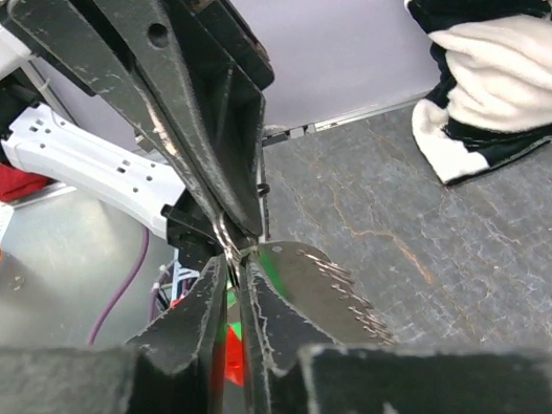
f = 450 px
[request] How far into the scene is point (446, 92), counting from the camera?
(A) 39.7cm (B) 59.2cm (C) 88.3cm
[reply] B
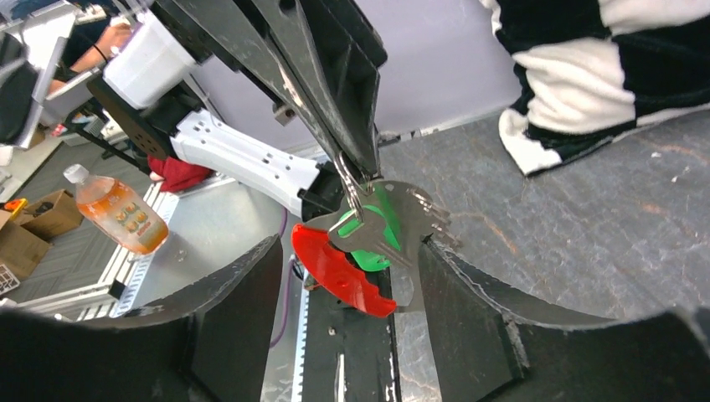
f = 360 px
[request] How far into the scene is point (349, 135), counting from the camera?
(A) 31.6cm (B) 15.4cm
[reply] B
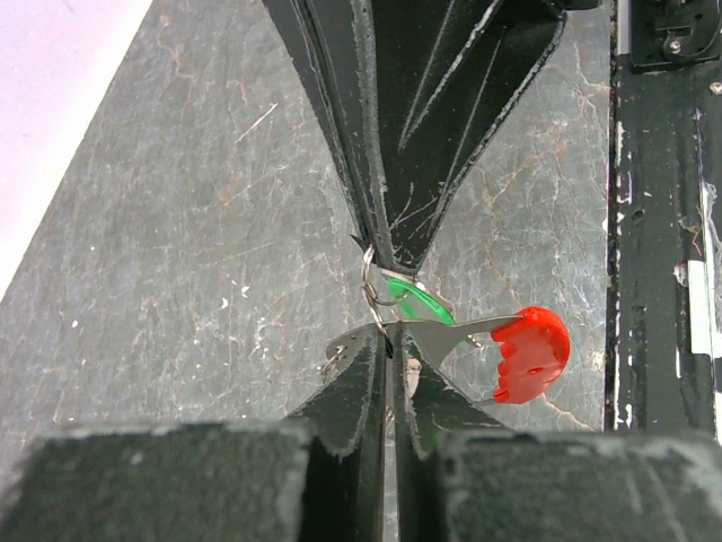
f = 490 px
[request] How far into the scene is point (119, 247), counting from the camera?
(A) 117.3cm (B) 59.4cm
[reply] B
